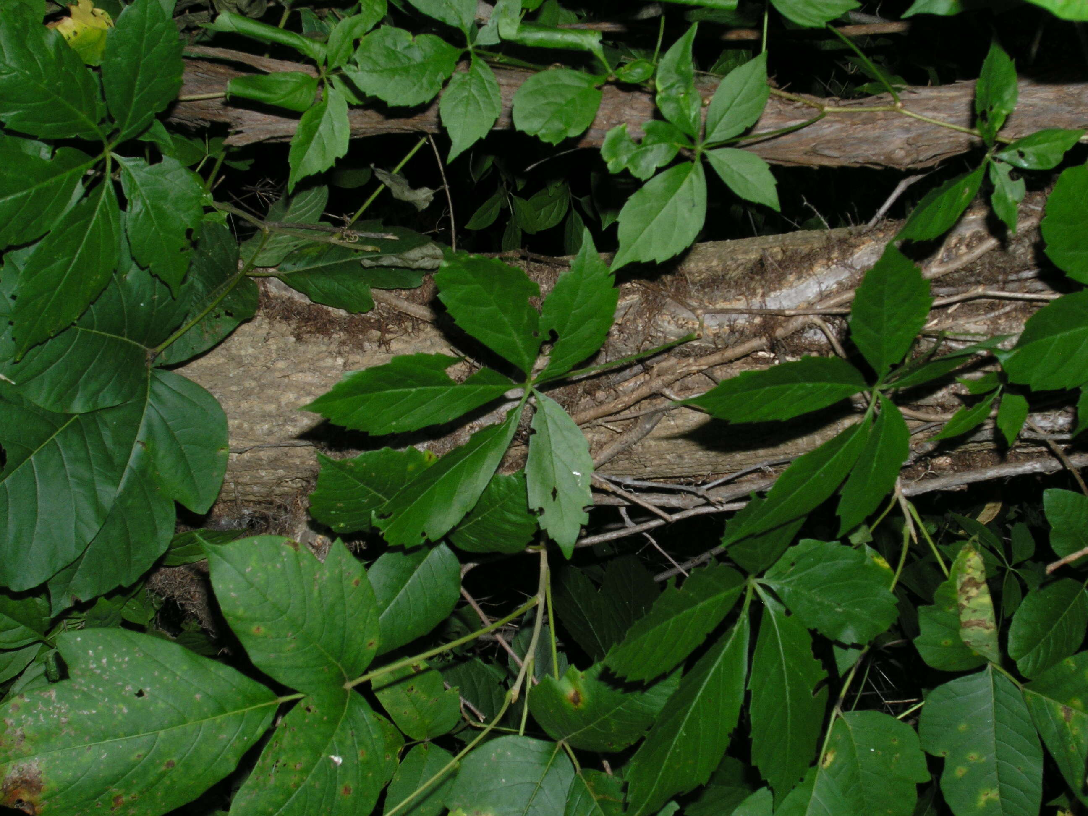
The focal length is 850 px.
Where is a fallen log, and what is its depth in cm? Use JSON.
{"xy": [631, 398], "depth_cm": 46.2}
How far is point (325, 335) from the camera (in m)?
0.483
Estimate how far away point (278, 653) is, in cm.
40.2
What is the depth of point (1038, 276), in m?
0.432
